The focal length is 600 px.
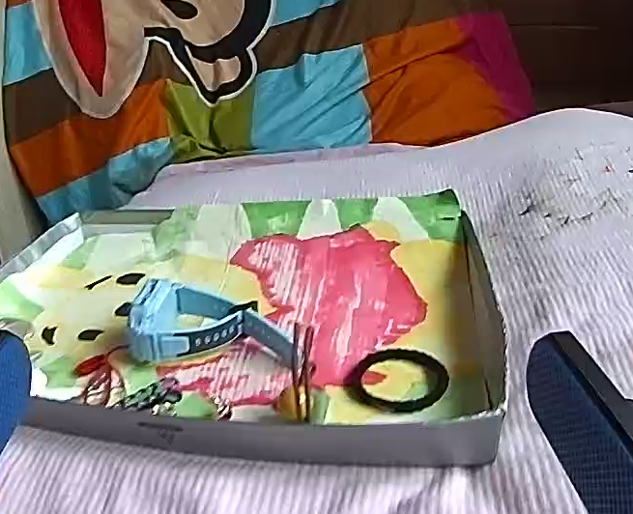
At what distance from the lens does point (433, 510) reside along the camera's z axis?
0.779ft

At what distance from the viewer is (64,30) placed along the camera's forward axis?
131.6 centimetres

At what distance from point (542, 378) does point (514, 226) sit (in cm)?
36.4

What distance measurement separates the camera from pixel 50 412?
286 millimetres

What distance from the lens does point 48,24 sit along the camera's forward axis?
1.318 meters

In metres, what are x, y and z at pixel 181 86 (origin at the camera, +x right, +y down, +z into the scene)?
(-0.320, -0.400, 1.343)

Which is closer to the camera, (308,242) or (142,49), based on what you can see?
(308,242)

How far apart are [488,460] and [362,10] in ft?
4.297

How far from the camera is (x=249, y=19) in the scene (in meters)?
1.436

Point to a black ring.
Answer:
(397,380)

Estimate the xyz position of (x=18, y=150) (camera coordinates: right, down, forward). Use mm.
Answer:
(-763, -256, 1374)

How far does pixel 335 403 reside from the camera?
322 millimetres

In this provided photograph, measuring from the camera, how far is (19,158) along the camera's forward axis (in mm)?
1381

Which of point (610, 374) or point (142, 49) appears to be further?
point (142, 49)

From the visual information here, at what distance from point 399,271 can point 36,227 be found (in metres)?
1.349

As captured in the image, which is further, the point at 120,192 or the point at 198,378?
the point at 120,192

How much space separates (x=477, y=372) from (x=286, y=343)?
11.2cm

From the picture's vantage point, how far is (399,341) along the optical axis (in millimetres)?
368
